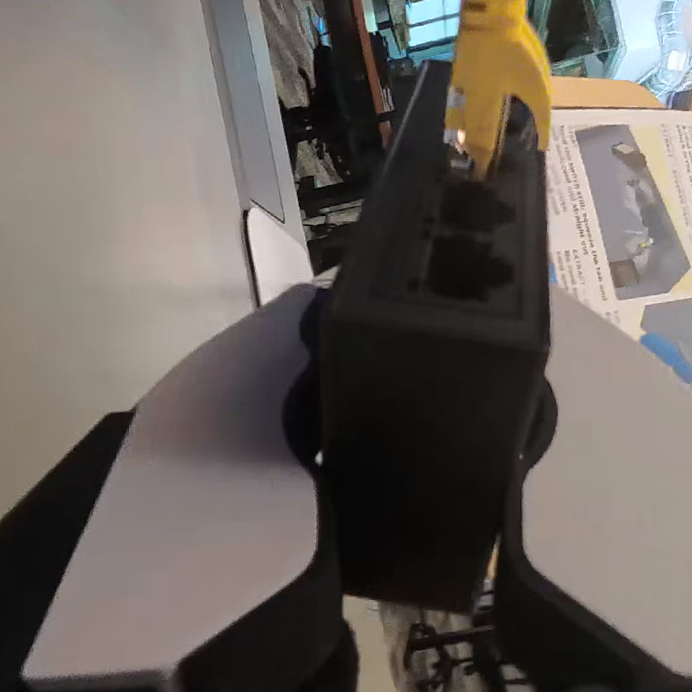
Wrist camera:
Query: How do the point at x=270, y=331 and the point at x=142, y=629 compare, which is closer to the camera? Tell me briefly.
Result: the point at x=142, y=629
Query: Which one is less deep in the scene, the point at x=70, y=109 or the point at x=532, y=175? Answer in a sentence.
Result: That would be the point at x=532, y=175.
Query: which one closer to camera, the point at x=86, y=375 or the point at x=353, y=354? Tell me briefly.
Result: Closer: the point at x=353, y=354
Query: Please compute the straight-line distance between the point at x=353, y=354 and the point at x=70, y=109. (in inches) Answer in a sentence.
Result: That's roughly 9.2 in.
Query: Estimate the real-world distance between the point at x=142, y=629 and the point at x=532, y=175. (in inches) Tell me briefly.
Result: About 2.8 in, straight-line.
